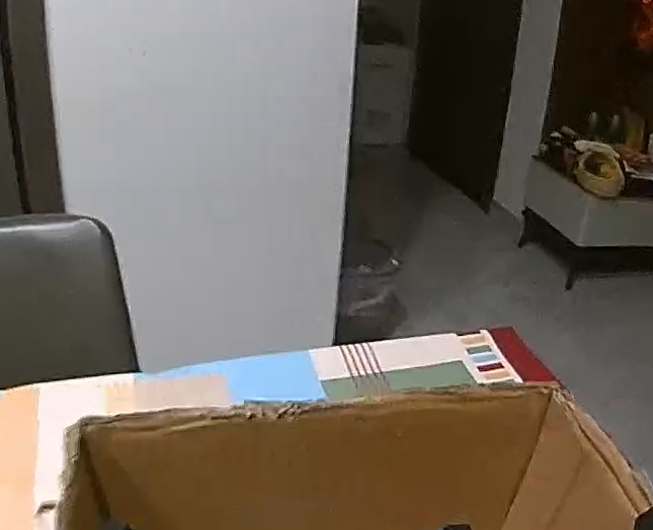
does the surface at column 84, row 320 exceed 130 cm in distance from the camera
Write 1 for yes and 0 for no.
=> 0
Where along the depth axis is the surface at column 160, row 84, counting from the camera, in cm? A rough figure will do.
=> The surface at column 160, row 84 sits about 115 cm away.
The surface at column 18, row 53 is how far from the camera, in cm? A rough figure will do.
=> Approximately 103 cm.
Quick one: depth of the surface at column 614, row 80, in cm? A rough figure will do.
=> Roughly 230 cm from the viewpoint.
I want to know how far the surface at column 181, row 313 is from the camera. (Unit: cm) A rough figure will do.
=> I'd estimate 141 cm.
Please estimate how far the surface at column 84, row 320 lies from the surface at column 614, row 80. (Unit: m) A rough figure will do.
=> Just about 2.40 m.
